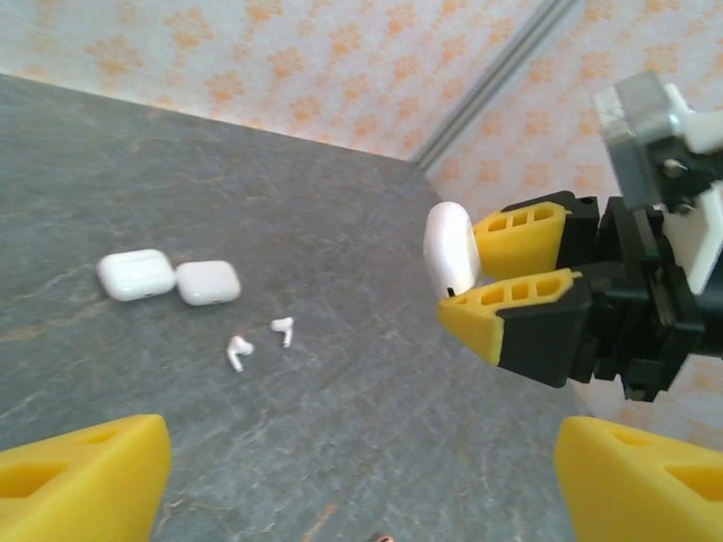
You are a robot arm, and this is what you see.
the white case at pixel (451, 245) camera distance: 21.0 centimetres.
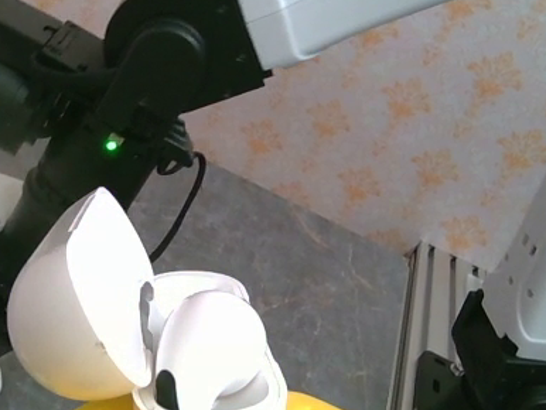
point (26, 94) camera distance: 25.7 centimetres.
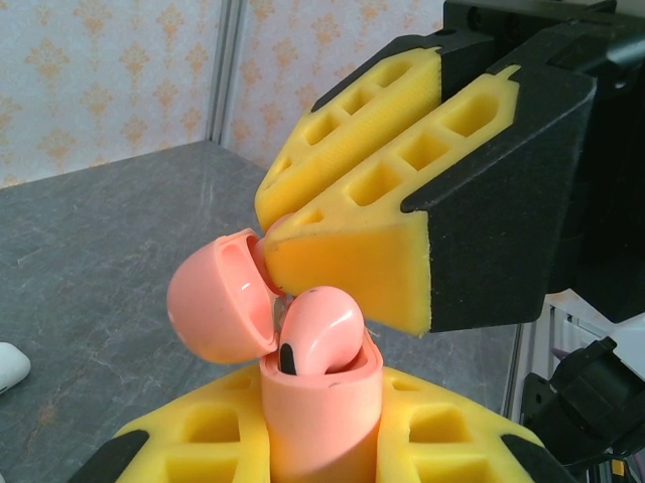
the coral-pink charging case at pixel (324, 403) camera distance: 5.9 centimetres.
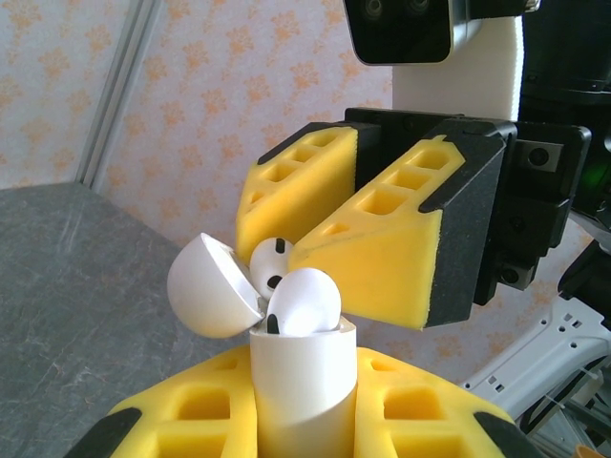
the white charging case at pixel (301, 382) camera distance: 6.5 centimetres.
